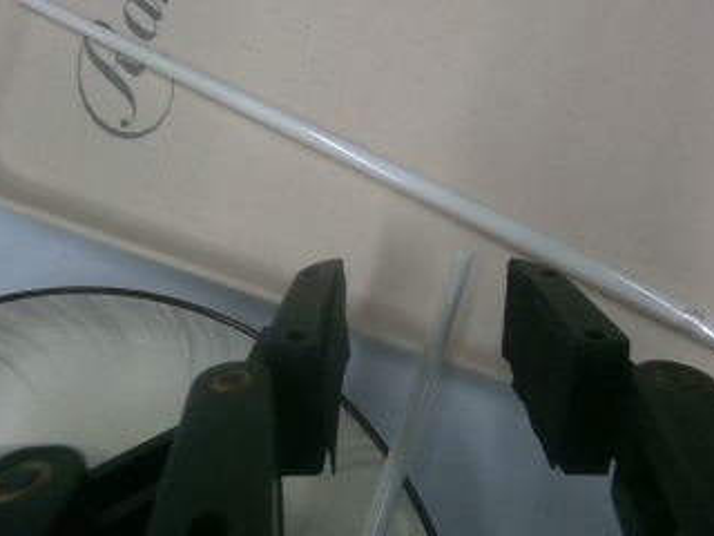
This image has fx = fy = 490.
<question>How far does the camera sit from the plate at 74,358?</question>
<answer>5.3 inches or so.</answer>
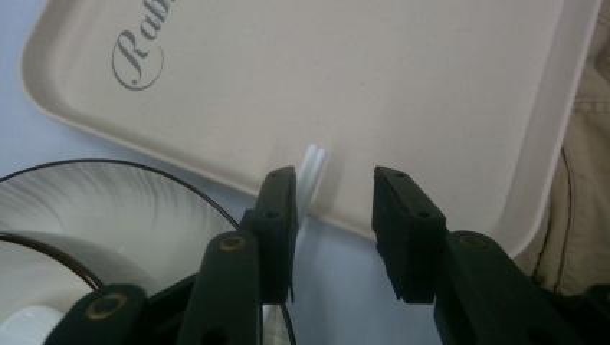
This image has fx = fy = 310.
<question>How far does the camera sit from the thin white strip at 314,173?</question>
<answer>6.0 inches or so.</answer>
